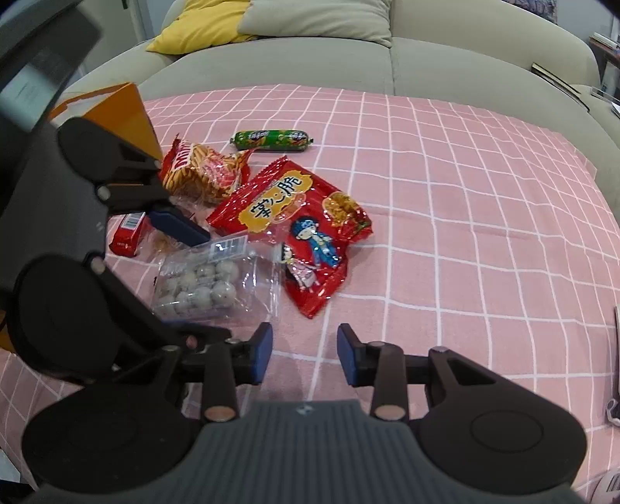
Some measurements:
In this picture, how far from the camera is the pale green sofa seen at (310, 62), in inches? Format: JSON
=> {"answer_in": 19.8}
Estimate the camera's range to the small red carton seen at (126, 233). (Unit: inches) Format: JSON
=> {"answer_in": 8.8}
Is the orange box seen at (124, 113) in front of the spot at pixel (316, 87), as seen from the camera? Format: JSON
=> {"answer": true}
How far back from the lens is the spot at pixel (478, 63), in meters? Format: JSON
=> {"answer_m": 0.547}
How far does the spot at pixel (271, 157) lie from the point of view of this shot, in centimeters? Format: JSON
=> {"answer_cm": 29.3}
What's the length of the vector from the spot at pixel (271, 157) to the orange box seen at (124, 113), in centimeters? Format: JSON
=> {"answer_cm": 17.1}
